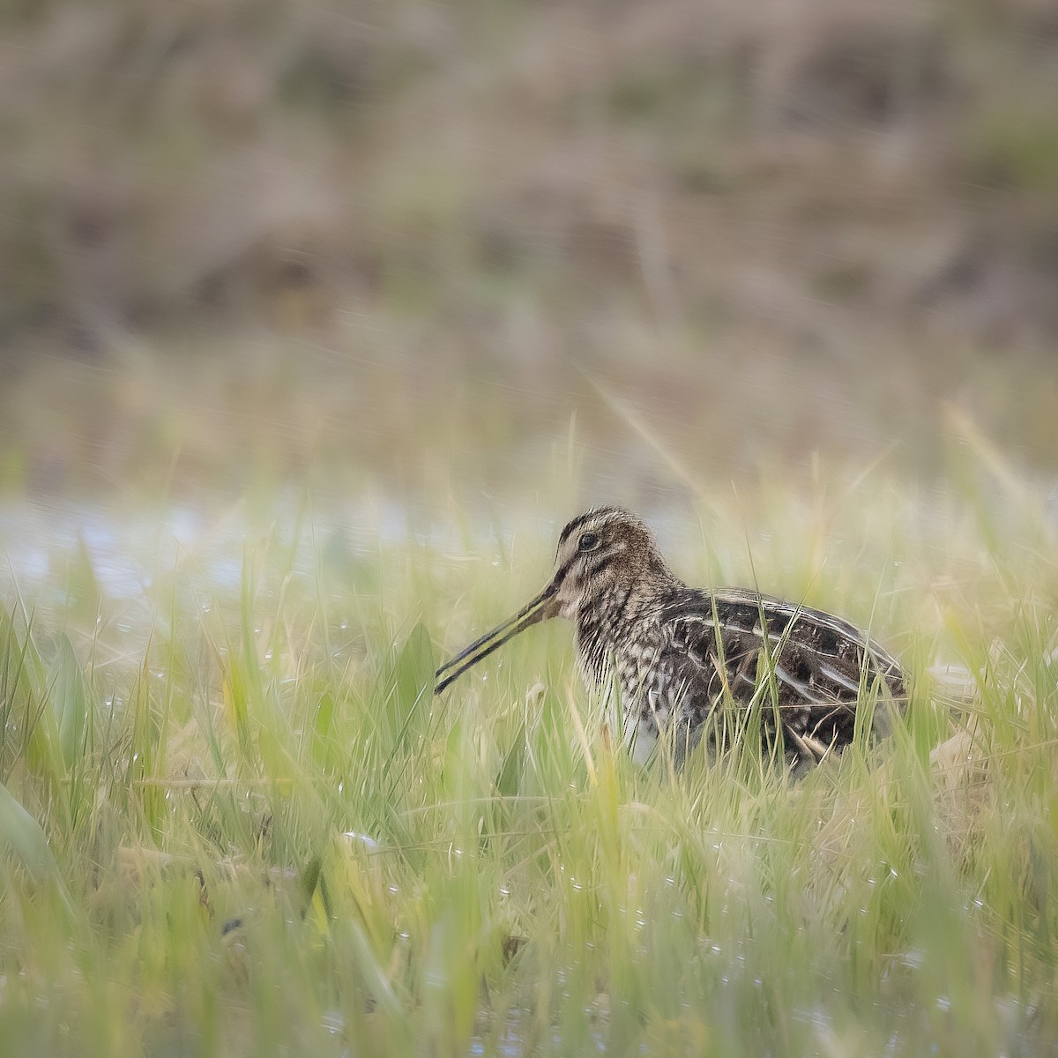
> What's the camera depth reading for the snipe (centimetres)? Spell it out.
Eighty-seven centimetres
> Need the farther of the spot at pixel [368, 523] and the spot at pixel [23, 676] from the camera.
The spot at pixel [368, 523]
> In this picture, how far from the camera is the spot at pixel [1011, 675] (centimetres)? Spell it out.
Eighty-two centimetres
> In this picture, how far from the camera is the spot at pixel [391, 835] (centimetres)? Spell it out.
Seventy-five centimetres
> How much distance lies between the snipe near [698, 646] and the spot at pixel [391, 835], point to point (centimetres)? Spell it out.
Eighteen centimetres
